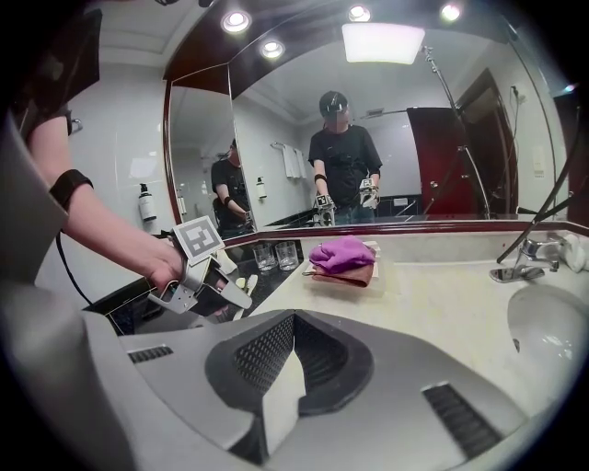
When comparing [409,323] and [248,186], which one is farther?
[248,186]

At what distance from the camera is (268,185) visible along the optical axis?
1.17 m

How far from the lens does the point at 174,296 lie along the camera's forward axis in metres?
0.16

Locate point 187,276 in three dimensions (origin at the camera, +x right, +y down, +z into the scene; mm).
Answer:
(-156, 55, 165)

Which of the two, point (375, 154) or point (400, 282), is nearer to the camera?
point (400, 282)

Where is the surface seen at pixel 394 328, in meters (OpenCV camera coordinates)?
(0.182, 0.169, 0.197)

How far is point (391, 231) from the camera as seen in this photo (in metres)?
0.37

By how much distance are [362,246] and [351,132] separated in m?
0.94

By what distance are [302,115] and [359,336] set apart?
2235mm

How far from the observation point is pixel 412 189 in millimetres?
1787

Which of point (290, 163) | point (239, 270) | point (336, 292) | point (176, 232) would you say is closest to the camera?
point (176, 232)

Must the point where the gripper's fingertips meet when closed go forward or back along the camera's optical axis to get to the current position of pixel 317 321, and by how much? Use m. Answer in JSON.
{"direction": "back", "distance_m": 0.024}

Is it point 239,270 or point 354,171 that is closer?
point 239,270

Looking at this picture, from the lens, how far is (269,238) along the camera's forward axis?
2.047ft

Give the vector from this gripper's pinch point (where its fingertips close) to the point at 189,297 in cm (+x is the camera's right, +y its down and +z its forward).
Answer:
(-16.0, 4.0, 6.8)

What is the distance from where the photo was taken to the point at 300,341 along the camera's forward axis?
0.09 m

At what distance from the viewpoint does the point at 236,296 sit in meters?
0.23

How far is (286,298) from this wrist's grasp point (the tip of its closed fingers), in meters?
0.27

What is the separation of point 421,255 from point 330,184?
813mm

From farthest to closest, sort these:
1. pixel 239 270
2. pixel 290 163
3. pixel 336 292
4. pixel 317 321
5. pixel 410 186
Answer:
pixel 410 186 → pixel 290 163 → pixel 239 270 → pixel 336 292 → pixel 317 321

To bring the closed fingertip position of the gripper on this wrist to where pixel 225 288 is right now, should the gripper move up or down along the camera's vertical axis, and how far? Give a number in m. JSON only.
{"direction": "down", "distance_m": 0.034}

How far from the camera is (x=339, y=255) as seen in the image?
0.32 meters

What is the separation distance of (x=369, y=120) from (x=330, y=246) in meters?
2.46

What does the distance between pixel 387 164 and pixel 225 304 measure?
257.8cm

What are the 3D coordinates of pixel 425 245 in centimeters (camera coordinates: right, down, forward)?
(39.1, 2.1, 32.8)

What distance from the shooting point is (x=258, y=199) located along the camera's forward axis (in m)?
1.06

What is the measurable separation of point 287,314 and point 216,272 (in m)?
0.17
